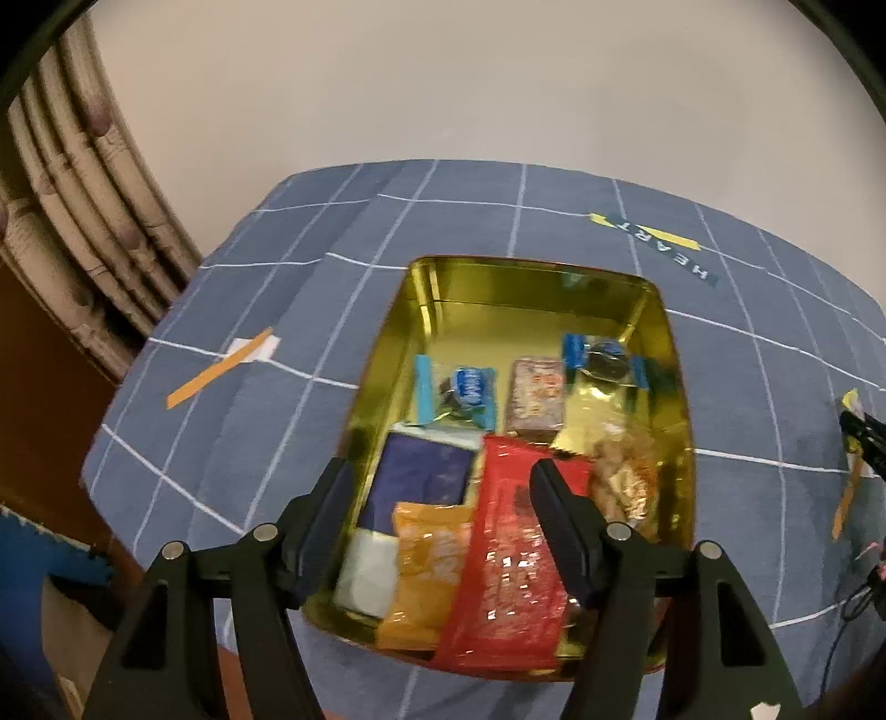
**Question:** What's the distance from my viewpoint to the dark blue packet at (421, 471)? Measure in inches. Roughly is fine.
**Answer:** Estimated at 7 inches.

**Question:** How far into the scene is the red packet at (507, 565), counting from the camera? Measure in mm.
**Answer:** Roughly 125 millimetres.

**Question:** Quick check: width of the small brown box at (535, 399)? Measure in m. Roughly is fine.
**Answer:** 0.03 metres

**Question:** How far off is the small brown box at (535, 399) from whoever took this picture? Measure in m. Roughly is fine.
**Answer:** It's roughly 0.19 metres from the lens.

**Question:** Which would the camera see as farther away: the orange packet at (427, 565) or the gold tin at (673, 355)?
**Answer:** The gold tin is farther.

